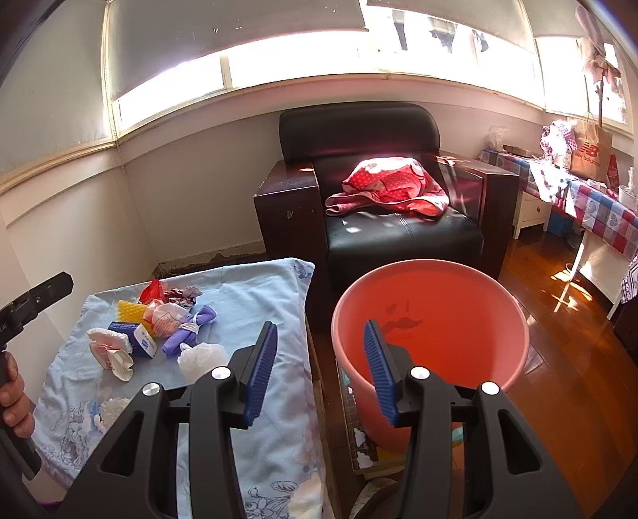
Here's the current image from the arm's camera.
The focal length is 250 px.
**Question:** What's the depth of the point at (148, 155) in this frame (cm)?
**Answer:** It's about 106.5 cm away.

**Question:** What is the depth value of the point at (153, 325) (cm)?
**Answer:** Estimated at 29.3 cm.

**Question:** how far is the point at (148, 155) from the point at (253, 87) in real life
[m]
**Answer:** I'd say 0.718 m.

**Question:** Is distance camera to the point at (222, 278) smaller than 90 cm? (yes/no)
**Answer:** Yes

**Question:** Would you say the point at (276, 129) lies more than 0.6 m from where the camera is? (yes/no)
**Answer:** Yes

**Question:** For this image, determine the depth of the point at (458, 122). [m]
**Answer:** That's 1.204 m.

